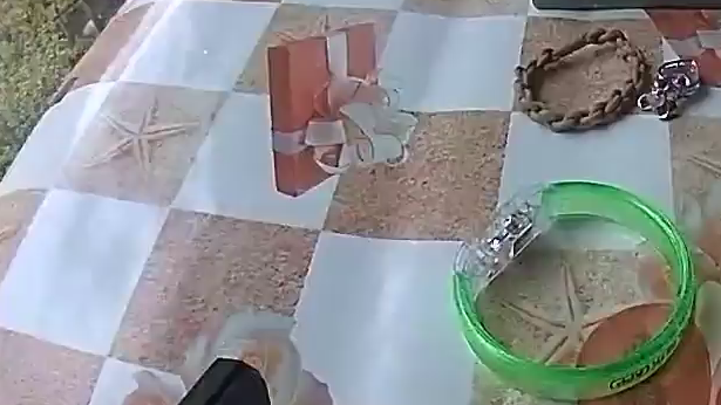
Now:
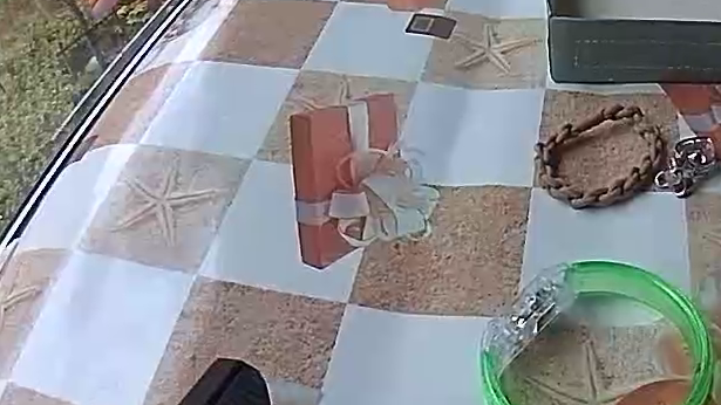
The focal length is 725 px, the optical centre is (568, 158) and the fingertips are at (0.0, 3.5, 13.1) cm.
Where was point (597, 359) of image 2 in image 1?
[575, 282]
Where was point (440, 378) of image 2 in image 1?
[414, 304]
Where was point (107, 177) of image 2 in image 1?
[86, 115]
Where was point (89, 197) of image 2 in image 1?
[68, 135]
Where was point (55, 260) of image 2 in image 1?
[32, 200]
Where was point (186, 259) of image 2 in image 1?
[161, 191]
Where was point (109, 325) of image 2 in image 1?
[83, 261]
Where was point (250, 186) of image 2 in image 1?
[226, 118]
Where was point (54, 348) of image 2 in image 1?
[29, 286]
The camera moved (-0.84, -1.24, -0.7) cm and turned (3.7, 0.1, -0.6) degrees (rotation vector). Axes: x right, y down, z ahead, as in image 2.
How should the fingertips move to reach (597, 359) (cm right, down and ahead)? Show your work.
Same point in image 1: (575, 282)
Lens distortion: too large to triangulate
Depth ≈ 24.1 cm
Right of the camera ≈ 1.0 cm
Down from the camera ≈ 6.9 cm
Offset = (right, down, depth) − fingertips = (1.0, 6.9, 24.1) − (0.0, 3.5, 13.1) = (1.0, 3.4, 11.0) cm
Between the fingers? no
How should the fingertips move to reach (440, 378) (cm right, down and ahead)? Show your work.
Same point in image 1: (414, 304)
Lens distortion: small
With the camera's turn undone = (414, 304) rotated by (-3.7, -0.1, 0.6) degrees = (409, 352)
Disparity in x = 409 − 440 = -31 px
Pixels from centre = 409 − 568 = -159 px
Depth = (focal length × move right − pixels from centre × move ahead) ÷ disparity = (725 × (-0.84) − (-159) × (-0.7)) ÷ (-31) = (-609 − 111.3) ÷ (-31) = -720.3 ÷ (-31) = 23.2 cm
Right of the camera ≈ -4.3 cm
Down from the camera ≈ 7.4 cm
Offset = (right, down, depth) − fingertips = (-4.3, 7.4, 23.2) − (0.0, 3.5, 13.1) = (-4.3, 3.9, 10.1) cm
Between the fingers? no
